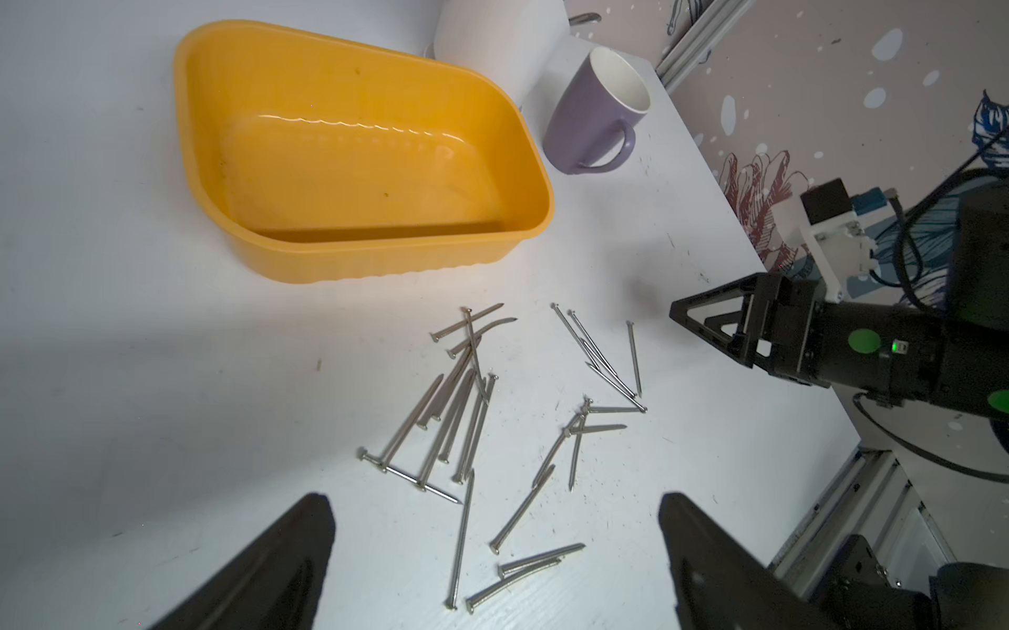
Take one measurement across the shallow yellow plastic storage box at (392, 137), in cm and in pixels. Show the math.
Physical size ≈ 24.7 cm
Endpoints: (183, 160), (524, 124)
Apparent size = √((524 − 183)² + (160 − 124)²) = 343 px
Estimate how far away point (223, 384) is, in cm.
20.6
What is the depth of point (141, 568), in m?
0.166
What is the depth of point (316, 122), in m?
0.293
